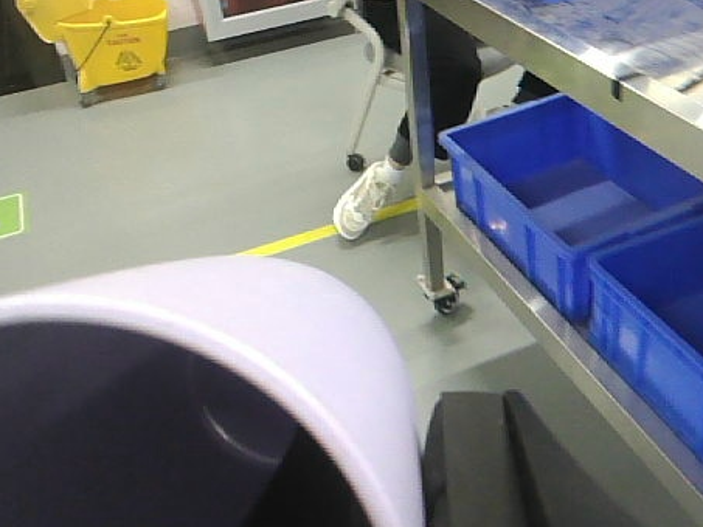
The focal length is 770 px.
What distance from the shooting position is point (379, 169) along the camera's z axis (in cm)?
219.2

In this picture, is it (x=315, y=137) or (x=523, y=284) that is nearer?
(x=523, y=284)

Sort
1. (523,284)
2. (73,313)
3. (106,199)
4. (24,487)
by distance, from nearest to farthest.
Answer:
(73,313) → (24,487) → (523,284) → (106,199)

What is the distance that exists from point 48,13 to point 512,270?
246.5 cm

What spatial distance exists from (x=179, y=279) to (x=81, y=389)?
0.142 ft

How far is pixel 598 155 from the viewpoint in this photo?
1.615 metres

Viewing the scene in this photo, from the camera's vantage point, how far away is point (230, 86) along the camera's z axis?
3311 mm

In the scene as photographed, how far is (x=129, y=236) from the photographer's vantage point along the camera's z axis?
2442mm

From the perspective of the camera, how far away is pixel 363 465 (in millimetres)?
80

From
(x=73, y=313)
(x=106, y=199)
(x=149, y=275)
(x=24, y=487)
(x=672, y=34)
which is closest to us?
(x=73, y=313)

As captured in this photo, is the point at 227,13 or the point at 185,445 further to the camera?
the point at 227,13

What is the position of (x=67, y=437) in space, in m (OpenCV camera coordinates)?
(-0.049, 0.030, 0.138)

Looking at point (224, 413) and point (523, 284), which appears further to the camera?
point (523, 284)

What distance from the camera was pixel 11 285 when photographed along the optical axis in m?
2.304

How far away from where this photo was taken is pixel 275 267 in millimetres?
127

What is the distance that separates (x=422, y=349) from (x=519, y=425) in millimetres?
1758

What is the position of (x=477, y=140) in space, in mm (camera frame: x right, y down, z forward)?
(260, -256, 1563)

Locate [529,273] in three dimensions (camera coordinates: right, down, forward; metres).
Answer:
(0.324, 0.018, 1.372)

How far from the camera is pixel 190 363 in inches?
6.02

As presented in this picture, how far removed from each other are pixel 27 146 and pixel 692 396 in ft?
9.012

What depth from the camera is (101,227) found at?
8.224 feet

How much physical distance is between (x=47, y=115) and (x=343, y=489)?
3.479 m

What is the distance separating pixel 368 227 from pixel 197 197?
0.637 meters
